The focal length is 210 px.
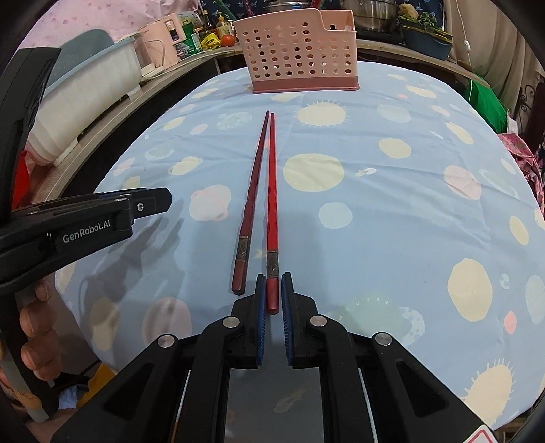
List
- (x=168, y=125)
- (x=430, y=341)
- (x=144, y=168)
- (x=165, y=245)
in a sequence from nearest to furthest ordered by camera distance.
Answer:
(x=430, y=341)
(x=165, y=245)
(x=144, y=168)
(x=168, y=125)

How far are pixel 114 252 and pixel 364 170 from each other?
0.259 m

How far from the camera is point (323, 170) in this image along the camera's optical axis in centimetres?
17.7

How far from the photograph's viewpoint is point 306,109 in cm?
24.3

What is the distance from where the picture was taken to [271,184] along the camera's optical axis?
0.175m

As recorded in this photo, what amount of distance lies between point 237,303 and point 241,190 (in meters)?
0.111

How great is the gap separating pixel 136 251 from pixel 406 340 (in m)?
0.226

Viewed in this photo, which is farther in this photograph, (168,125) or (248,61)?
(168,125)

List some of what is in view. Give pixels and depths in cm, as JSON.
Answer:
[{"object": "darker chopstick", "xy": [250, 208], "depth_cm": 16.5}, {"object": "pink perforated utensil holder", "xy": [299, 55], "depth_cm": 23.9}]

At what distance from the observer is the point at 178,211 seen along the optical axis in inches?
7.26

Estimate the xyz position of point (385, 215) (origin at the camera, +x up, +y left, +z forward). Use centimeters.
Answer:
(1.0, -8.2, 14.1)

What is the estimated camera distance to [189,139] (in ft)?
0.864

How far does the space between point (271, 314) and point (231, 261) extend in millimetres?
48

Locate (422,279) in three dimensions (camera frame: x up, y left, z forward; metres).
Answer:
(-0.033, -0.096, 0.109)

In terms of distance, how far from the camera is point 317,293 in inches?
4.78

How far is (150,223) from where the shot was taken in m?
0.185

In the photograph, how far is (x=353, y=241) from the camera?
135mm

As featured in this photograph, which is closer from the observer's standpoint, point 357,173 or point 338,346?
point 338,346
